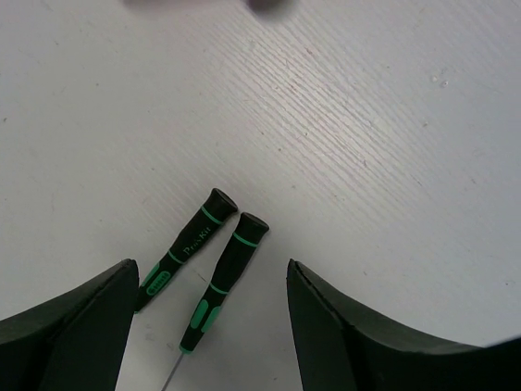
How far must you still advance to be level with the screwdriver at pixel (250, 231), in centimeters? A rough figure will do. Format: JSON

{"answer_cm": 5}

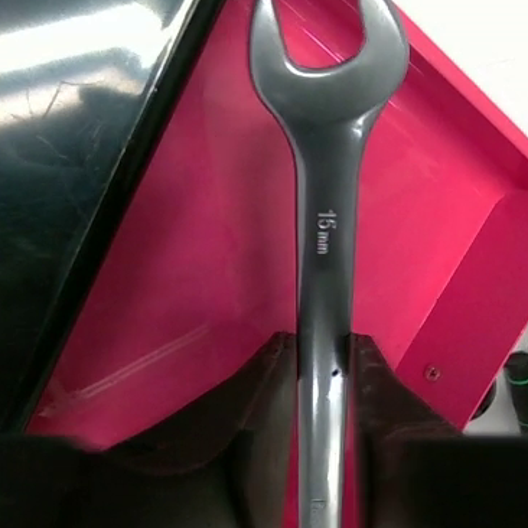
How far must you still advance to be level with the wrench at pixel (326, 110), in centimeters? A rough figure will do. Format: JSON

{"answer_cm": 2}

